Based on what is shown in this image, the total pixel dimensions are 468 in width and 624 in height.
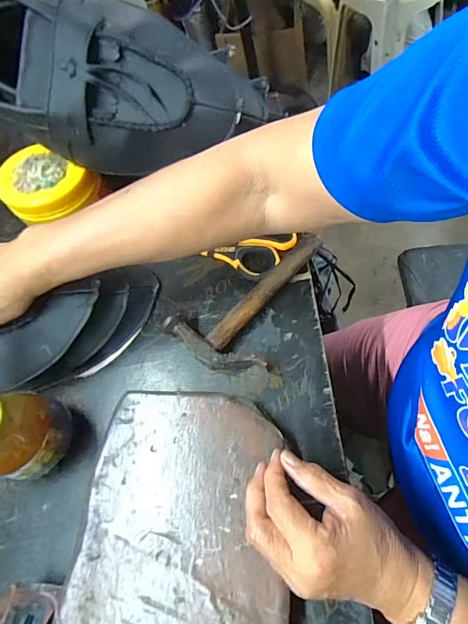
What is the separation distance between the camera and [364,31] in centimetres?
139.1

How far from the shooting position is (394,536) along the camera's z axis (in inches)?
10.73

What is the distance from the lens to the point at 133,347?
0.44m

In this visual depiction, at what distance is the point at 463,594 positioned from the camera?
0.26m

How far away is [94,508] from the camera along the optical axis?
0.36m

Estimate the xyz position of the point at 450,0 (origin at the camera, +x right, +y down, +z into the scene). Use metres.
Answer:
(0.734, -1.055, 1.109)

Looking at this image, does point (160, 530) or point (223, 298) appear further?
point (223, 298)

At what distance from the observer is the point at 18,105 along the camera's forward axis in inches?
14.99

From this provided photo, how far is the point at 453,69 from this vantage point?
0.15m

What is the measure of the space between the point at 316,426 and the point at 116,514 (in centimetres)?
18.2

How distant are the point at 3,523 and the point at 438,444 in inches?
14.92

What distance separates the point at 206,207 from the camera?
1.013 feet

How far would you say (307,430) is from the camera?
0.36 meters

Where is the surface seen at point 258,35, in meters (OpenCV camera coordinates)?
(0.116, -1.109, 1.473)

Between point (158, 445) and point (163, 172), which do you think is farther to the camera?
point (158, 445)

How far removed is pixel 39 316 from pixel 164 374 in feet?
0.41

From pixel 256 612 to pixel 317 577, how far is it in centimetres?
7.8

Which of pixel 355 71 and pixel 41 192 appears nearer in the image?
pixel 41 192

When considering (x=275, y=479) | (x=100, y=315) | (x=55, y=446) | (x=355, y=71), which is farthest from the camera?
(x=355, y=71)

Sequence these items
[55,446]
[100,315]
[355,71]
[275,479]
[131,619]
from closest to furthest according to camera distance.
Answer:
[275,479] < [131,619] < [55,446] < [100,315] < [355,71]

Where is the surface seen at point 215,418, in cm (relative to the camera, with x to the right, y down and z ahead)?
(-1.0, 9.5, 36.9)

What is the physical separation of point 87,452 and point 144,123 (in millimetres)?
315

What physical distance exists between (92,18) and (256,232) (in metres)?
0.25
